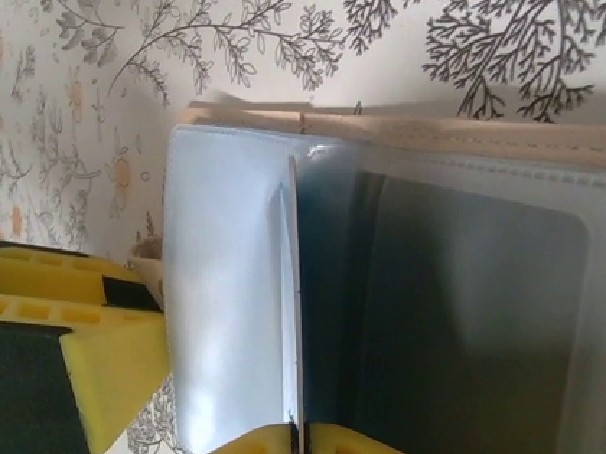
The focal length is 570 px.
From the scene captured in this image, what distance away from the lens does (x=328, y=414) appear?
4.66 inches

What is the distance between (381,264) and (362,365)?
0.071 ft

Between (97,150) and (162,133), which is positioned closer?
(162,133)

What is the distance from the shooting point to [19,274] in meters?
0.180

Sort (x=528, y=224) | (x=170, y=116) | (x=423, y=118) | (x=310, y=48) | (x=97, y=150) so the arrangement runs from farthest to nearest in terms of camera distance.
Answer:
(x=97, y=150) > (x=170, y=116) > (x=310, y=48) > (x=423, y=118) > (x=528, y=224)

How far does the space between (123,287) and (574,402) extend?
0.146 meters

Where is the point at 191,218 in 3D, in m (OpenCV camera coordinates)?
(-0.029, -0.002, 0.145)

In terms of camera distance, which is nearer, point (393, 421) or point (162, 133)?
point (393, 421)

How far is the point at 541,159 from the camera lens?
0.089 metres

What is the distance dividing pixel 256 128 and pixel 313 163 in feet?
0.110

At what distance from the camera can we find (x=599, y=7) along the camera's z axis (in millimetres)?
82

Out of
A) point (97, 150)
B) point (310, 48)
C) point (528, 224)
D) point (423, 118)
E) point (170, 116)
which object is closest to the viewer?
point (528, 224)

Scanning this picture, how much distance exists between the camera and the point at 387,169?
10.6 centimetres

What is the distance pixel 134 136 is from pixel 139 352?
0.278 feet

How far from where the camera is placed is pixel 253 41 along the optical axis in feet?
0.476

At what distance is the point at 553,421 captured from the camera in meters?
0.082

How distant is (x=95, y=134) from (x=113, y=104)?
0.072ft

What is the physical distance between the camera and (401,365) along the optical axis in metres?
0.105

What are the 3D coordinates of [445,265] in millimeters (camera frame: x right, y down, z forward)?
(24, 7, 96)

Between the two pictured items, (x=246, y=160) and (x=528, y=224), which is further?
(x=246, y=160)

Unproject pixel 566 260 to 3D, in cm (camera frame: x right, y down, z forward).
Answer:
(3.7, 0.5, 7.9)

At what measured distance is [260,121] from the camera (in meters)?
0.145
